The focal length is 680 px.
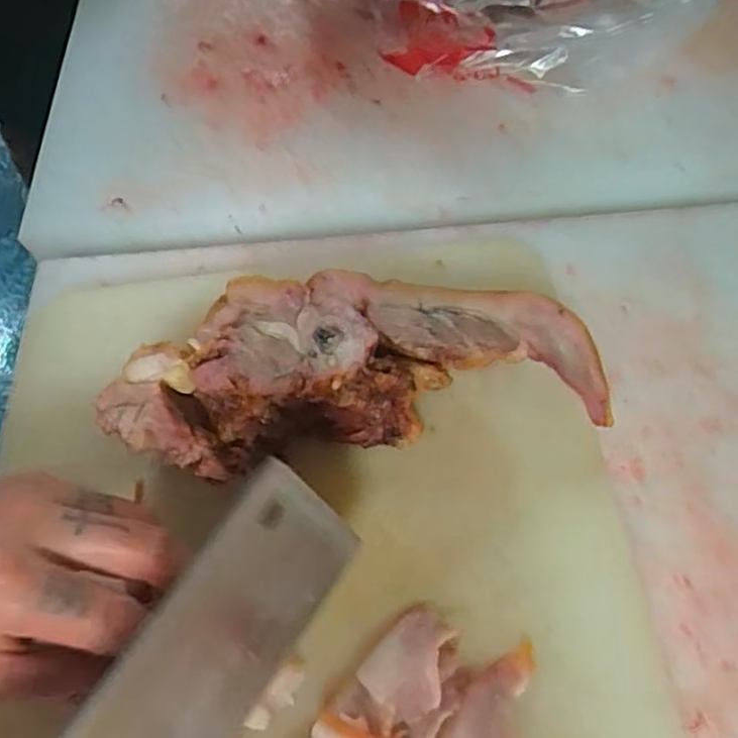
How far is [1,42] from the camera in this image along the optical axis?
3.093 feet

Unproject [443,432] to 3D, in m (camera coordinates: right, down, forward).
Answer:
(0.040, 0.034, 0.364)

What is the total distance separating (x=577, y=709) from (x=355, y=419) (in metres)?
0.16

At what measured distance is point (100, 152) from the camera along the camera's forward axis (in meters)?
0.53

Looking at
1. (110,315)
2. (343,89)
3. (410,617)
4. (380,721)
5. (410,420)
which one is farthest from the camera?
(343,89)

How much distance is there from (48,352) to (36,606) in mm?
228

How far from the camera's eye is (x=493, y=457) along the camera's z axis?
0.35m

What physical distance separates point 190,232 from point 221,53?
0.587 feet

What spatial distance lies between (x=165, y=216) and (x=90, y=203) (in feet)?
0.19

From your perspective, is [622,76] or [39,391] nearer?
[39,391]

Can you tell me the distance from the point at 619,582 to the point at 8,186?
1.84m

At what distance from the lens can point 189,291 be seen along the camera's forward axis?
43.4cm

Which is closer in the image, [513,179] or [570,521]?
[570,521]

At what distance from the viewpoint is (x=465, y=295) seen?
13.67 inches

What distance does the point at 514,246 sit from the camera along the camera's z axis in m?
0.45

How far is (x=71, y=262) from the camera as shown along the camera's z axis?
0.47 meters

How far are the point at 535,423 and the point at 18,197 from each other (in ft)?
5.66

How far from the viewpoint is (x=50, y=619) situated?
24.7cm

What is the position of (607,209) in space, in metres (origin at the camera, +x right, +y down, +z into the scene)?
(0.164, -0.110, 0.470)

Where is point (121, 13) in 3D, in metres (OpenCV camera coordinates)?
(-0.219, -0.315, 0.604)

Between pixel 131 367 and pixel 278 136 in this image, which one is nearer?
pixel 131 367

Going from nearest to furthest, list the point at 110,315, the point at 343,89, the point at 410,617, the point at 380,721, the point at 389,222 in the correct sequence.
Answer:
the point at 380,721 < the point at 410,617 < the point at 110,315 < the point at 389,222 < the point at 343,89

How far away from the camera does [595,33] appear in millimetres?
469
